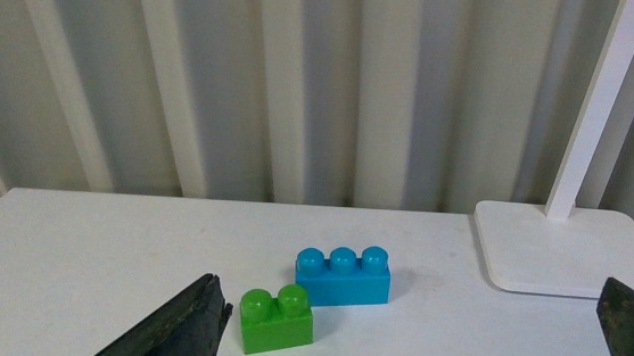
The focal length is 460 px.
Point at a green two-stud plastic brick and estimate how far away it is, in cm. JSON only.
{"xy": [274, 324], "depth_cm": 40.9}
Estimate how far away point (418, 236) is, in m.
0.61
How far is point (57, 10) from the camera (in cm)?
55.4
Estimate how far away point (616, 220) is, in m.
0.64
